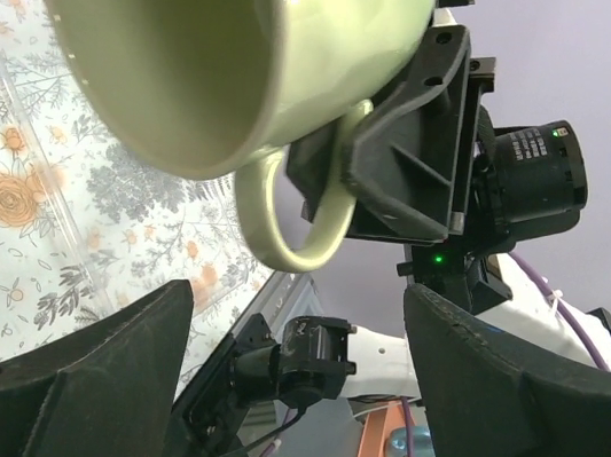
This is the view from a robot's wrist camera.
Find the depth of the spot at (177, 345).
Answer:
0.132 m, roughly.
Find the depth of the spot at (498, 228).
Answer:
0.293 m, roughly.
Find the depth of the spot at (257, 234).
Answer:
0.127 m, roughly.
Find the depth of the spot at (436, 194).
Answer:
0.195 m, roughly.
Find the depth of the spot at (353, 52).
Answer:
0.109 m, roughly.
